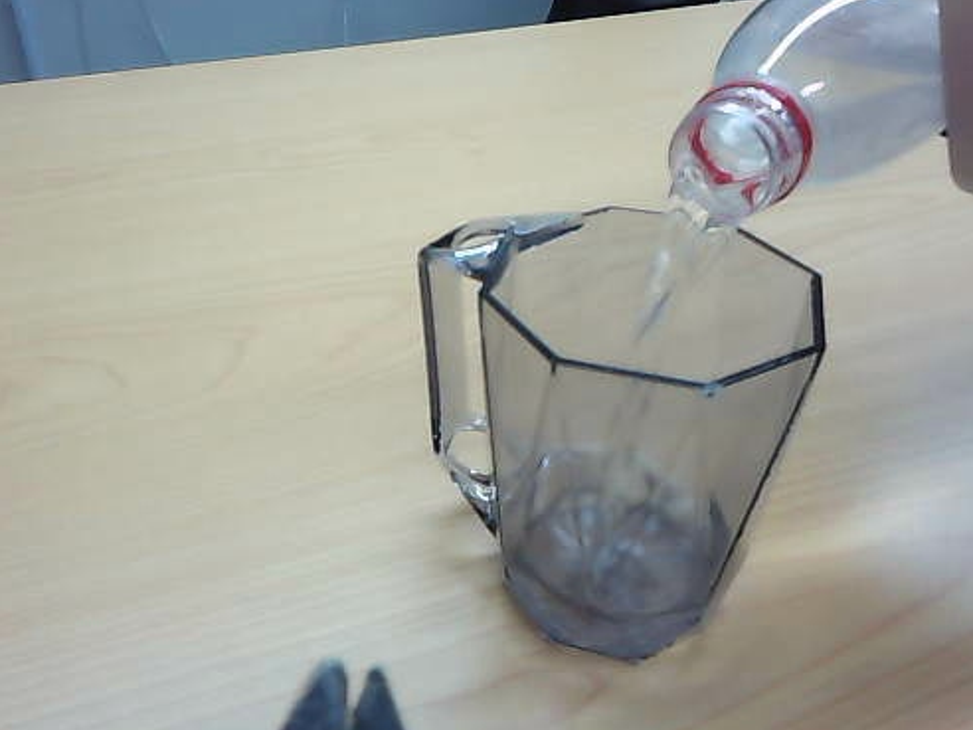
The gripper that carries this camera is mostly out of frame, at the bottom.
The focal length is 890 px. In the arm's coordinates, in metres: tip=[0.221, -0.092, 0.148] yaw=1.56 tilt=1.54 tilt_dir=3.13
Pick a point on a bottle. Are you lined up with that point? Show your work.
Bottle: pixel (825, 91)
Where the gripper would land if lowered vertically: below the picture
Gap right in the picture ≈ 0.103 m
Gap up in the picture ≈ 0.159 m
Picture right, in the arm's axes = (cos(yaw), sin(yaw)) = (cos(1.56), sin(1.56)) = (0.011, 1.000)
Picture up, in the arm's axes = (-sin(yaw), cos(yaw)) = (-1.000, 0.011)
Move = gap right · picture right + gap up · picture up = 0.103 · (0.011, 1.000) + 0.159 · (-1.000, 0.011) = (-0.158, 0.105) m
Target = tip + move = (0.221, -0.092) + (-0.158, 0.105) = (0.063, 0.013) m
Length of the move = √((-0.158)² + 0.105²) = 0.190 m
Lined up (within 0.02 m)? 0.190 ≥ 0.02, so no
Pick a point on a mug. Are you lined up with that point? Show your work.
Mug: pixel (614, 444)
Where the gripper would land if lowered vertically: below the picture
Gap right in the picture ≈ 0.046 m
Gap up in the picture ≈ 0.096 m
Picture right, in the arm's axes = (cos(yaw), sin(yaw)) = (cos(1.56), sin(1.56)) = (0.011, 1.000)
Picture up, in the arm's axes = (-sin(yaw), cos(yaw)) = (-1.000, 0.011)
Move = gap right · picture right + gap up · picture up = 0.046 · (0.011, 1.000) + 0.096 · (-1.000, 0.011) = (-0.095, 0.047) m
Target = tip + move = (0.221, -0.092) + (-0.095, 0.047) = (0.126, -0.045) m
Length of the move = √((-0.095)² + 0.047²) = 0.106 m
Lined up (within 0.02 m)? 0.106 ≥ 0.02, so no
